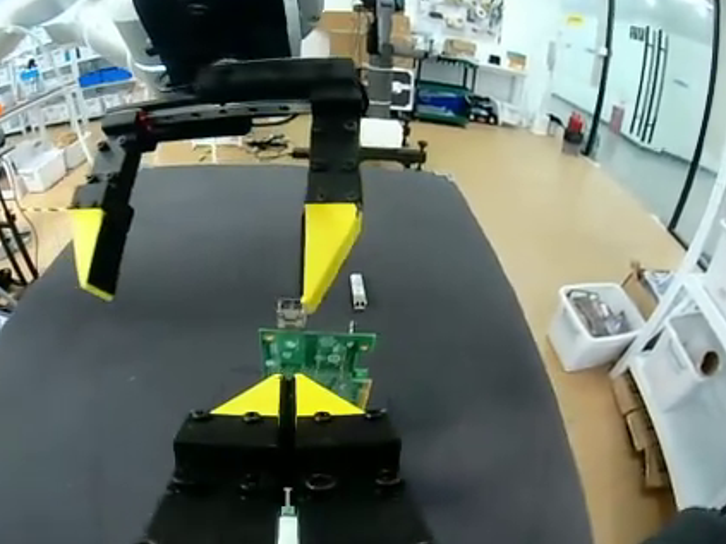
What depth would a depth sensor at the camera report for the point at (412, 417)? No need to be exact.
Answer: about 31 cm
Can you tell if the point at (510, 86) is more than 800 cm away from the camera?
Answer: no
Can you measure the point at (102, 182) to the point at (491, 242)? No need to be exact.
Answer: about 196 cm
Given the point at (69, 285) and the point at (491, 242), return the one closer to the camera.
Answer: the point at (69, 285)
